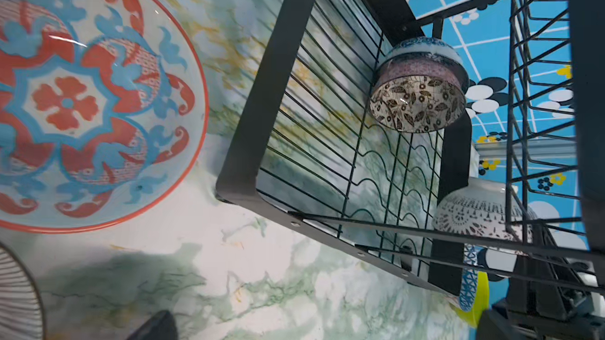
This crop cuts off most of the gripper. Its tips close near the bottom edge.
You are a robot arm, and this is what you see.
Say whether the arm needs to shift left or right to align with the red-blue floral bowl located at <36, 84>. Left.
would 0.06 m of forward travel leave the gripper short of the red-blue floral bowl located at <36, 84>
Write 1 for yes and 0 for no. 1
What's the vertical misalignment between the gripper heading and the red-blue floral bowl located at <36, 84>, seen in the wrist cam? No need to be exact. Up by 0.04 m.
